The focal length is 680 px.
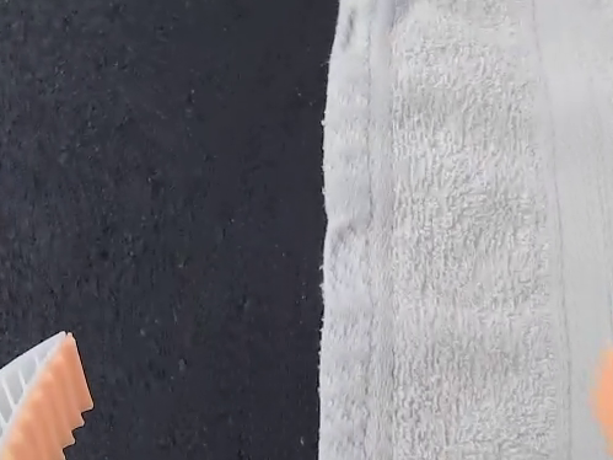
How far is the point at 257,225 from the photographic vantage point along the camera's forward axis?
19.2 cm

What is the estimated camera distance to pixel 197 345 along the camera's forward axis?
7.16 inches

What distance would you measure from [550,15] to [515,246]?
0.09 metres

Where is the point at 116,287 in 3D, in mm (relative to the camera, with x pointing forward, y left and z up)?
(188, 55, -16)

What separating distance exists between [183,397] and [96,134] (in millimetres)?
87

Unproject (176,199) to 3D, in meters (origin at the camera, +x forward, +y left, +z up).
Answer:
(0.196, 0.038, 0.009)

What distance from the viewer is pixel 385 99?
0.667 ft

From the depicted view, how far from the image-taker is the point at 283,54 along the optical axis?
0.21 metres

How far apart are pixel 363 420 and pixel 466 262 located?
5.2 centimetres

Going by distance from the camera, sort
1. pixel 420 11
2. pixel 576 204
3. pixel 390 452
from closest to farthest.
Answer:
pixel 390 452 < pixel 576 204 < pixel 420 11

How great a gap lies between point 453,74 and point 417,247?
0.194 ft

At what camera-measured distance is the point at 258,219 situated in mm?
193

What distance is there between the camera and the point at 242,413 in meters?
0.18

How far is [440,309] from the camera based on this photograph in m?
0.18

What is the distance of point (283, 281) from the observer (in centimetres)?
18.7

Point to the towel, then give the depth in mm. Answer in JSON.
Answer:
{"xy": [462, 244], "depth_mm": 187}

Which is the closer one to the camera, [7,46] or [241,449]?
[241,449]
